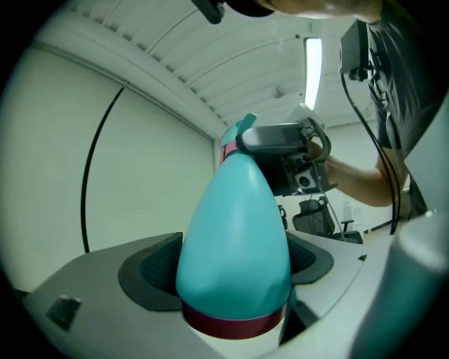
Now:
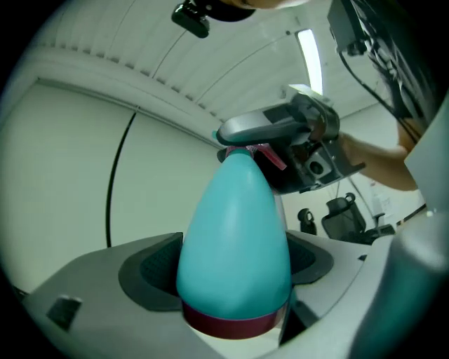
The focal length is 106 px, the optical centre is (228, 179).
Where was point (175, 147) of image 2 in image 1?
[159, 129]
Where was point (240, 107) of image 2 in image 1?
[233, 98]
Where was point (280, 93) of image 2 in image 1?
[275, 92]
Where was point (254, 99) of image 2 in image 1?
[248, 93]
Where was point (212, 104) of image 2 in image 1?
[205, 89]
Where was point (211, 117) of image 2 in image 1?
[201, 103]
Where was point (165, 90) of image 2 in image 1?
[158, 67]
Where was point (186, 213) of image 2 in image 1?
[165, 198]
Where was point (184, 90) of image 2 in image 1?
[179, 71]
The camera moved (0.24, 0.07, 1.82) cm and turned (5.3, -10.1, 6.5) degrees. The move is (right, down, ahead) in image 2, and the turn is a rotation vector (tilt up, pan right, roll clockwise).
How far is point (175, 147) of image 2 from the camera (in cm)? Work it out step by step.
Same point in image 1: (159, 129)
Lens distortion: too large to triangulate
Depth by eye ≈ 125.2 cm
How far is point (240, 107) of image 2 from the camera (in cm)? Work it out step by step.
Same point in image 1: (233, 98)
Lens distortion: too large to triangulate
Depth by eye ≈ 162.1 cm
